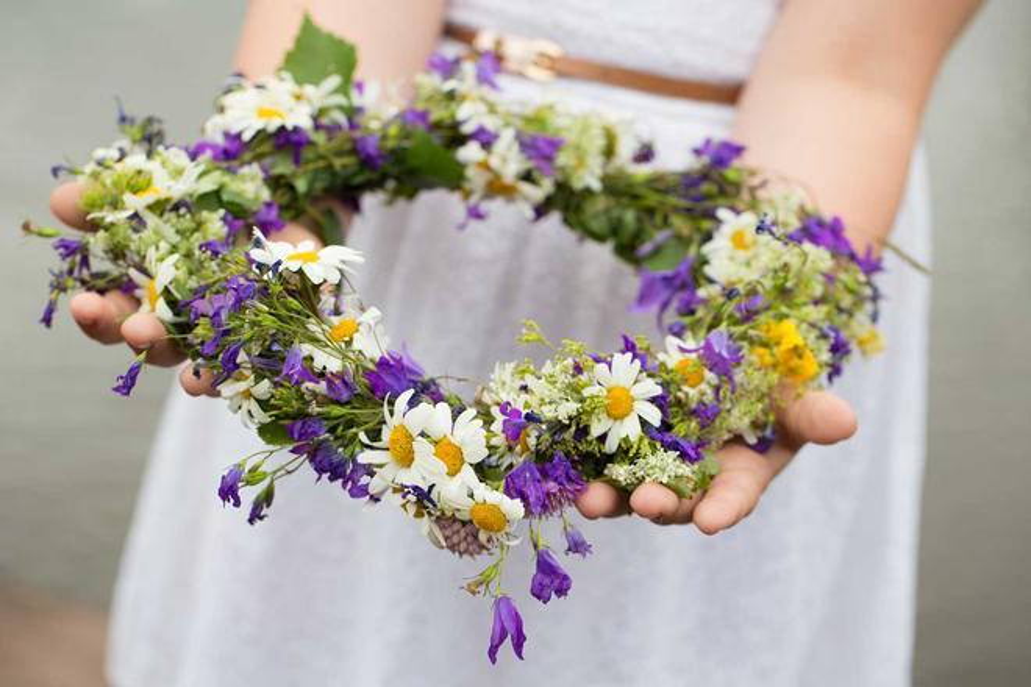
Question: The gold belt buckle at x=520, y=53 is how far from the brown belt at x=566, y=66?
Answer: 2.3 cm

Question: At what distance from the camera does the brown belt appear?
Answer: 86.5 cm

